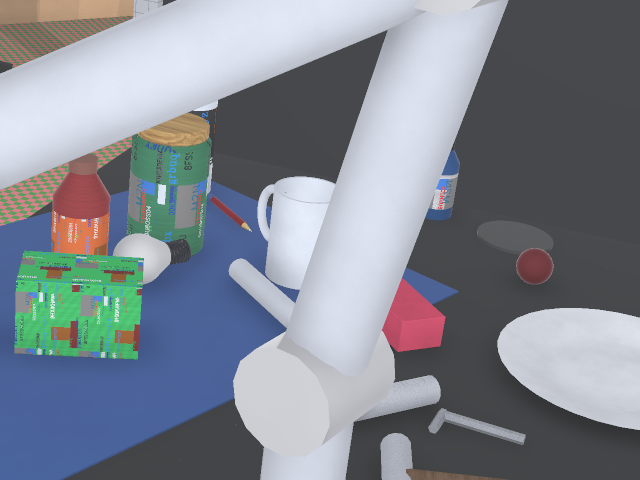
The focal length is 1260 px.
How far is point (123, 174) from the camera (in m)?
1.642
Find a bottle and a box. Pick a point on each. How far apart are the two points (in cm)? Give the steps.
Bottle: pixel (81, 210), depth ≈ 128.6 cm
Box: pixel (78, 305), depth ≈ 117.6 cm
Gap in the image plane ≈ 9.3 cm
Depth gap = 128.6 - 117.6 = 11.0 cm
Distance = √(gap in the image plane² + depth gap²) = √(9.3² + 11.0²) = 14.4 cm
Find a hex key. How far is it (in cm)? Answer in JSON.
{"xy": [474, 426], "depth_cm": 116.0}
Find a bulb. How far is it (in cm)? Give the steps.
Position in the image: (153, 253)
Edge pixels: (142, 234), (162, 269)
Size in pixels = √((162 - 142)² + (269 - 234)²) = 40 px
True size ≈ 4.3 cm
Depth = focal length × true size / size in pixels = 1260 × 4.3 / 40 = 135.4 cm
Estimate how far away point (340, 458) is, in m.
0.901
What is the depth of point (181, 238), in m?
1.402
